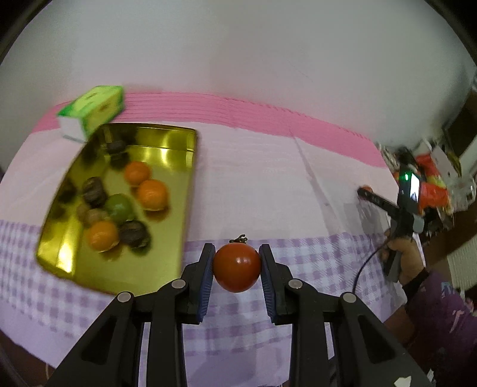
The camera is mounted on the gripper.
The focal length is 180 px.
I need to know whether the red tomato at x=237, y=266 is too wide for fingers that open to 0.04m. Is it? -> No.
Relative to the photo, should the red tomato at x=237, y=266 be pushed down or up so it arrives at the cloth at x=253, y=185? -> Up.
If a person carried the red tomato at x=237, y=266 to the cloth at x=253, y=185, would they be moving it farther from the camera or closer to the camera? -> Farther.
